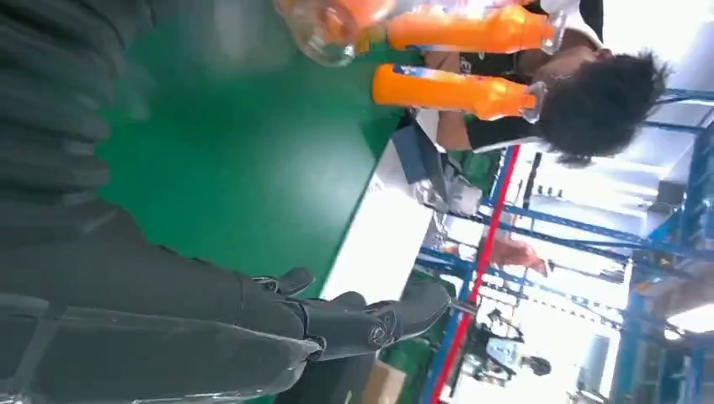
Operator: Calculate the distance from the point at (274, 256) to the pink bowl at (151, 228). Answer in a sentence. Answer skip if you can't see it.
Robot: skip
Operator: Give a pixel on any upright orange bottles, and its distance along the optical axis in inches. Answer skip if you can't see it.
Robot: (455, 88), 24.8 inches
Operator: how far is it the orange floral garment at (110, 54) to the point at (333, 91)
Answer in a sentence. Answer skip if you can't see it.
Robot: skip
